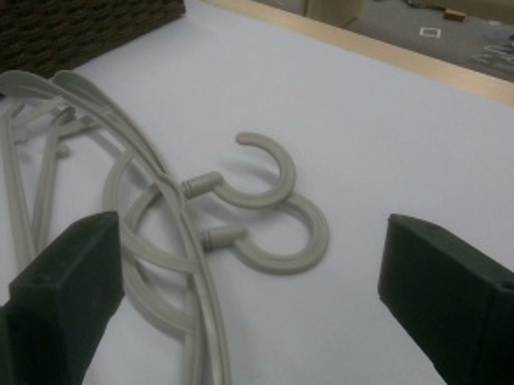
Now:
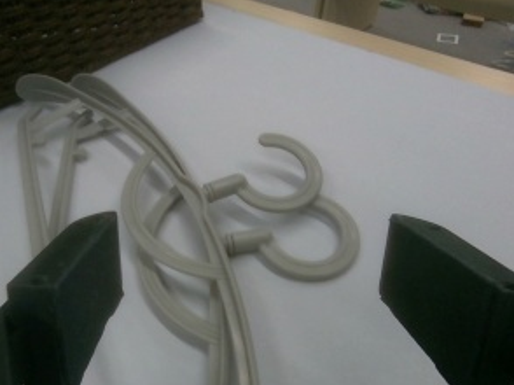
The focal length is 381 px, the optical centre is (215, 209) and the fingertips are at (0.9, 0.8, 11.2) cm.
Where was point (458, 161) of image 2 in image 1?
[429, 160]
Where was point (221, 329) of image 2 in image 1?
[196, 320]
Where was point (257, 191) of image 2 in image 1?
[233, 188]
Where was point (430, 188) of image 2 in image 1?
[401, 185]
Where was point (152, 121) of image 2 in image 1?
[133, 118]
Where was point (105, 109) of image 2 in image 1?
[87, 106]
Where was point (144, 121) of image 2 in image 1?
[125, 118]
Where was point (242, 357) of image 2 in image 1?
[215, 346]
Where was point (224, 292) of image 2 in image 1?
[199, 285]
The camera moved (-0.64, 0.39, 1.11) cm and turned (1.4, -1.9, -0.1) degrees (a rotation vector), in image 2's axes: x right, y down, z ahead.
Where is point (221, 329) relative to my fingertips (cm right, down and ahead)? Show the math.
In image 1: (196, 320)
Lens distortion: small
Without the rotation = (196, 320) rotated by (-1.4, 1.9, 0.1) degrees = (208, 330)
Disparity in x = 208 − 221 = -13 px
Pixels from centre = 208 − 215 = -7 px
Depth = (focal length × move right − pixels from centre × move ahead) / disparity = (381 × (-0.64) − (-7) × 1.11) / (-13) = (-243.84 − (-7.77)) / (-13) = -236.07 / (-13) = 18.2 cm
Right of the camera = (x − centre x) × depth / focal length = (221 − 215) × 18.2 / 381 = 0.3 cm
Down from the camera = (y − centre y) × depth / focal length = (329 − 209) × 18.2 / 381 = 5.7 cm
Offset = (right, down, depth) − fingertips = (0.3, 5.7, 18.2) − (0.9, 0.8, 11.2) = (-0.6, 4.9, 7.0) cm
Would the fingertips close on that exact spot? no
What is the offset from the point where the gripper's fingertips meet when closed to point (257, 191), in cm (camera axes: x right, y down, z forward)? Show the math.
In image 1: (233, 188)
Lens distortion: small
Without the rotation = (233, 188) rotated by (-1.4, 1.9, 0.1) degrees = (246, 197)
Disparity in x = 246 − 257 = -11 px
Pixels from centre = 246 − 215 = 31 px
Depth = (focal length × move right − pixels from centre × move ahead) / disparity = (381 × (-0.64) − 31 × 1.11) / (-11) = (-243.84 − 34.41) / (-11) = -278.25 / (-11) = 25.3 cm
Right of the camera = (x − centre x) × depth / focal length = (257 − 215) × 25.3 / 381 = 2.8 cm
Down from the camera = (y − centre y) × depth / focal length = (191 − 209) × 25.3 / 381 = -1.2 cm
Offset = (right, down, depth) − fingertips = (2.8, -1.2, 25.3) − (0.9, 0.8, 11.2) = (1.9, -2.0, 14.1) cm
Would the fingertips close on that exact spot? no
